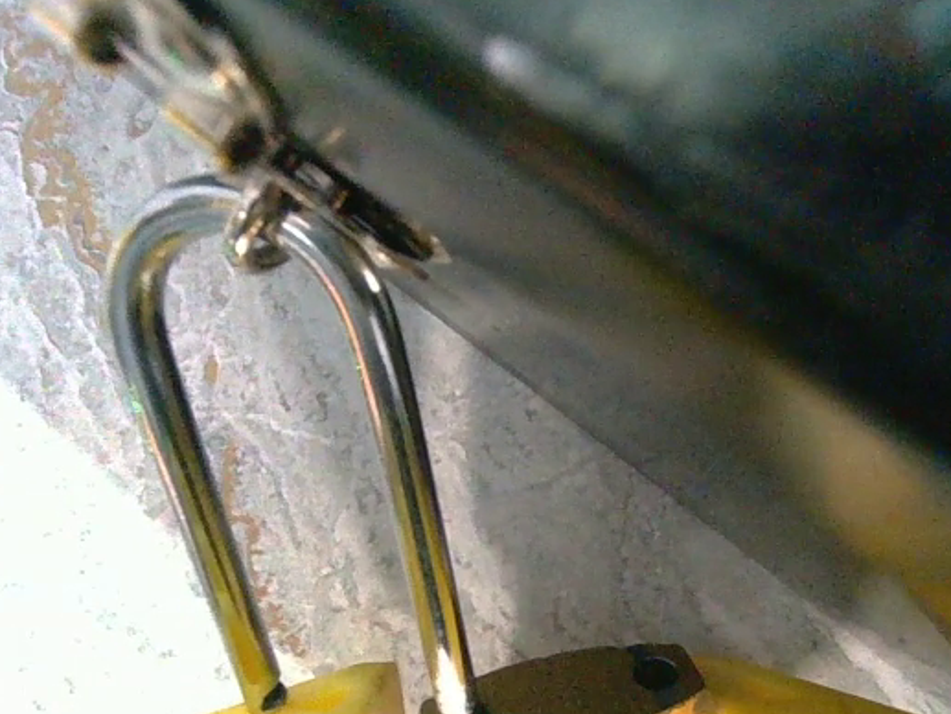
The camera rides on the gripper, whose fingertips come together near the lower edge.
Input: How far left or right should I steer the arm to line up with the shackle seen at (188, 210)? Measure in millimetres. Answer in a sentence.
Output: Relative to the jaws, the side-to-side position of the shackle seen at (188, 210) is 29 mm to the left.
